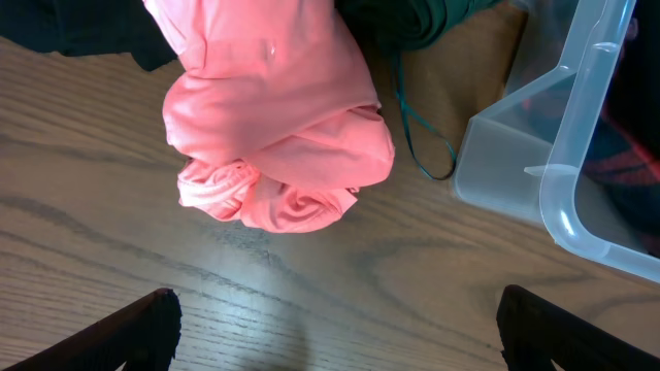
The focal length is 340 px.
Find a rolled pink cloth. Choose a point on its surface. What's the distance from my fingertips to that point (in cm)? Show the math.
Where the fingertips would meet: pixel (329, 304), depth ~ 9.5 cm
Rolled pink cloth: pixel (278, 113), depth ~ 20.8 cm
Ahead = object depth - fingertip depth = 20.8 - 9.5 = 11.3 cm
Right of the fingertips ~ -3.3 cm
Down from the fingertips ~ -7.9 cm
Total distance = sqrt(ahead**2 + right**2 + down**2) = sqrt(11.3**2 + (-3.3)**2 + (-7.9)**2) = 14.2 cm
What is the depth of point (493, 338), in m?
0.284
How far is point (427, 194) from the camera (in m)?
0.274
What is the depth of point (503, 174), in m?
0.279
